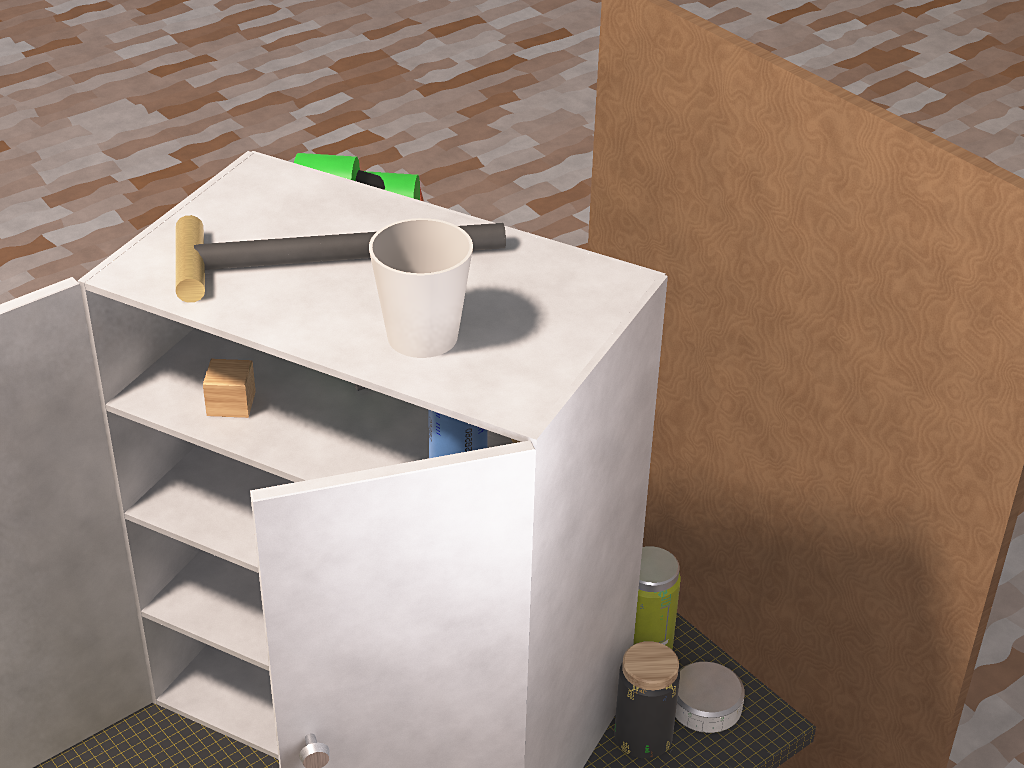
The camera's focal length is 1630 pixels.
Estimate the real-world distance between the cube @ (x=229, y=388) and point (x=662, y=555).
approx. 1.9ft

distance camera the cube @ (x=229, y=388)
approx. 5.2ft

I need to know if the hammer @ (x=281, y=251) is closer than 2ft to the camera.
no

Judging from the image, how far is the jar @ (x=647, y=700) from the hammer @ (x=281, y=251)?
approx. 2.1ft

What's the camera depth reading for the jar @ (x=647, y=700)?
approx. 5.9ft

